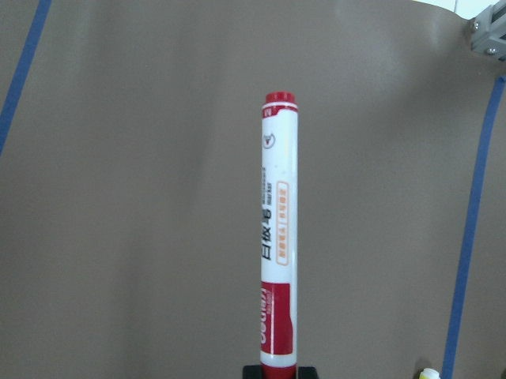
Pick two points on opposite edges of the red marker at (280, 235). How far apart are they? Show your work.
Actual size ≈ 1.3 cm
Edge pixels: (262, 235), (296, 235)
Size in the image = 296 − 262 = 34 px
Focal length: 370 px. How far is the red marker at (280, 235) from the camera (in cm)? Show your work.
Distance from the camera = focal length × actual size / size in the image = 370 × 1.3 / 34 = 14.1 cm
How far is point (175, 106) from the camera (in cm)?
30.5
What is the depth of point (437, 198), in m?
0.319
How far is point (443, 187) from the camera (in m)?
0.320
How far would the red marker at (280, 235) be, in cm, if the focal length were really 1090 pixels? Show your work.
Distance from the camera = focal length × actual size / size in the image = 1090 × 1.3 / 34 = 41.7 cm
